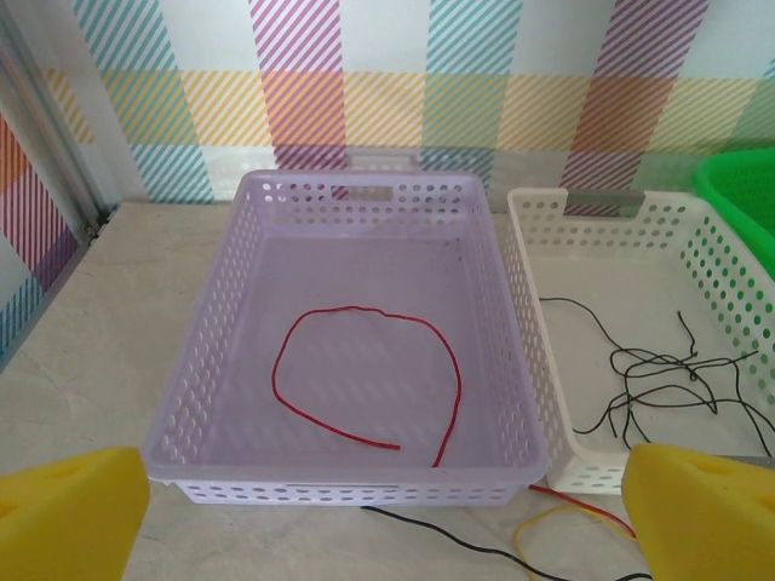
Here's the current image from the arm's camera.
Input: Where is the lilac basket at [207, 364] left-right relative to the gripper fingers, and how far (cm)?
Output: 14.1 cm to the left
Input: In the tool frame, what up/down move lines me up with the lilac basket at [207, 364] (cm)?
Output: 15.1 cm down
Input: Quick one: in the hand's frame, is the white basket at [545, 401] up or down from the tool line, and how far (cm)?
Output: 15.0 cm down
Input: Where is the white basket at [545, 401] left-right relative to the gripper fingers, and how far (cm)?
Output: 11.9 cm to the right
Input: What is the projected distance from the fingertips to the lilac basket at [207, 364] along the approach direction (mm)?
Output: 255 mm
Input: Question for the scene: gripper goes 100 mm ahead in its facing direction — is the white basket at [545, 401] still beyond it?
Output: yes
